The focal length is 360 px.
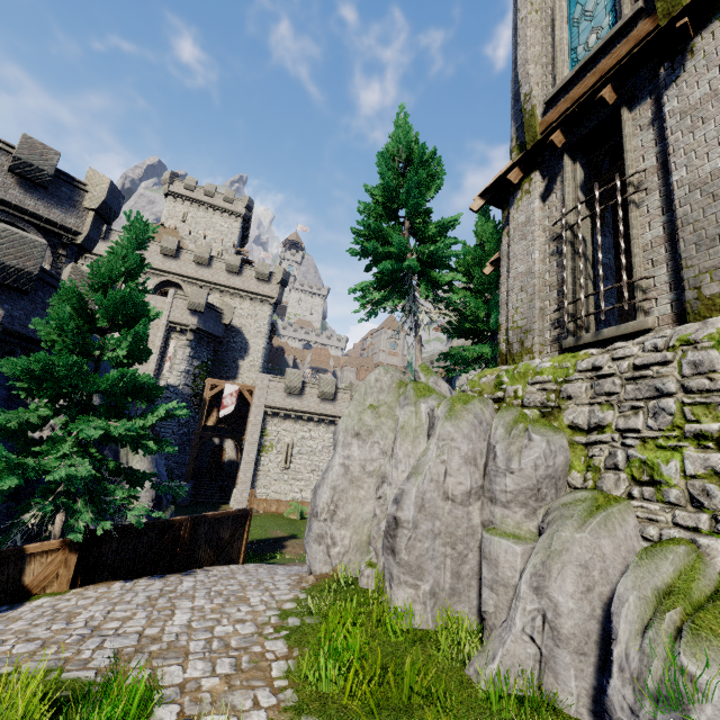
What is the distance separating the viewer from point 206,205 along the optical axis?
164 feet

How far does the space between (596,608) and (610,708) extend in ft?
3.44

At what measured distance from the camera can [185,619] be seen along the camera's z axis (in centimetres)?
596

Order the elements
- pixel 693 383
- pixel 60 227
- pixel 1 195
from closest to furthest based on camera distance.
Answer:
pixel 693 383 < pixel 1 195 < pixel 60 227

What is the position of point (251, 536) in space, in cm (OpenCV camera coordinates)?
(-633, 1027, 2100)

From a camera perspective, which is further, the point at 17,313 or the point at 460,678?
the point at 17,313

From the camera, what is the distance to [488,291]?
55.9 ft

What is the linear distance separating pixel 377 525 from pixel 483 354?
36.4 feet

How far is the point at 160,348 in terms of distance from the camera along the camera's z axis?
29.8 meters

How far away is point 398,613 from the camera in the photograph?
5852 mm

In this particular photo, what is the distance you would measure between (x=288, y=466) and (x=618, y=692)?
28450 millimetres

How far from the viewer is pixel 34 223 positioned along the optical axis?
16219mm

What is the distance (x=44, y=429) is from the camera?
40.3 ft

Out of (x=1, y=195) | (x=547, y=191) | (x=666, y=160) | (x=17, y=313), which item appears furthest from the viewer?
(x=1, y=195)

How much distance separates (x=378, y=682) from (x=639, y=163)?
32.2 ft

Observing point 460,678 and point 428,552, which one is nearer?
point 460,678

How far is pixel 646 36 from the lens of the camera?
743 cm

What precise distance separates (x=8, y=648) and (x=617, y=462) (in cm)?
891

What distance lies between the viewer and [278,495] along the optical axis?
96.9 feet

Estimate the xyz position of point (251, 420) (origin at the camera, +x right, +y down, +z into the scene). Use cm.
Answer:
(-886, 491, 2938)

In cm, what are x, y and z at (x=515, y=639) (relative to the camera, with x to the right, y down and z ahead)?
(200, 358, 461)

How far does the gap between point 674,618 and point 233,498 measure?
29.5m

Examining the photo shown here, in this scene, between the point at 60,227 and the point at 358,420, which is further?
the point at 60,227
